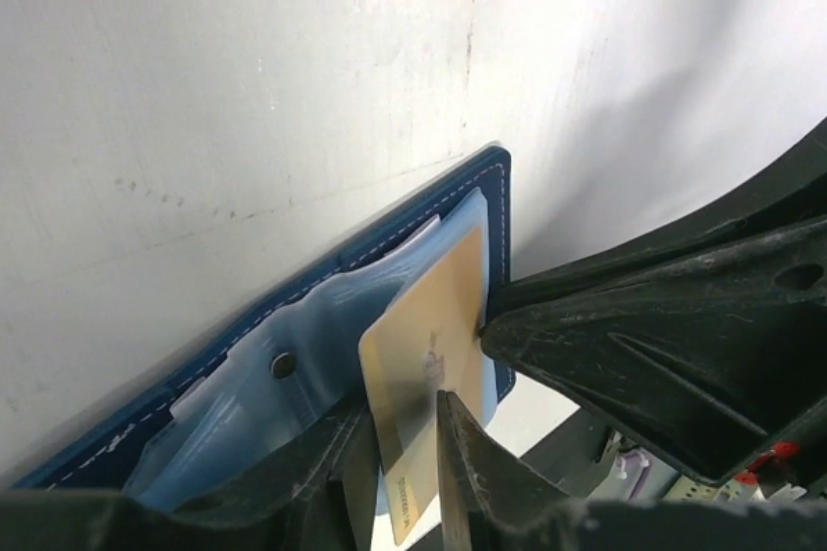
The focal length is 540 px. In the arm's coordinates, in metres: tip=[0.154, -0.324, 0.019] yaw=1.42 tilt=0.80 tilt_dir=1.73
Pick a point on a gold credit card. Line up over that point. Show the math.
Gold credit card: at (420, 349)
Spot straight below the gripper: (404, 396)
Offset right in the image ≈ 0.006 m
Offset up in the image ≈ 0.014 m
Image right, in the arm's axes = (cos(yaw), sin(yaw)) = (cos(1.42), sin(1.42)) = (0.150, 0.989)
Image up, in the arm's axes = (-sin(yaw), cos(yaw)) = (-0.989, 0.150)
Move = offset right × image right + offset up × image up = 0.006 × (0.150, 0.989) + 0.014 × (-0.989, 0.150) = (-0.013, 0.008) m
New position = tip + move = (0.154, -0.324) + (-0.013, 0.008) = (0.141, -0.316) m
Length of the move = √((-0.013)² + 0.008²) = 0.015 m
Lined up before moving (within 0.02 m)? 0.015 < 0.02, so yes
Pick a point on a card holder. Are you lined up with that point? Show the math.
Card holder: at (100, 460)
Spot straight below the gripper: (404, 396)
Offset right in the image ≈ -0.070 m
Offset up in the image ≈ 0.026 m, ignoring height (the point only appears below the landing spot because of the viewpoint)
Image right, in the arm's axes = (cos(yaw), sin(yaw)) = (cos(1.42), sin(1.42)) = (0.150, 0.989)
Image up, in the arm's axes = (-sin(yaw), cos(yaw)) = (-0.989, 0.150)
Move = offset right × image right + offset up × image up = -0.070 × (0.150, 0.989) + 0.026 × (-0.989, 0.150) = (-0.036, -0.065) m
New position = tip + move = (0.154, -0.324) + (-0.036, -0.065) = (0.118, -0.389) m
Length of the move = √((-0.036)² + (-0.065)²) = 0.074 m
Lined up (within 0.02 m)? 0.074 ≥ 0.02, so no
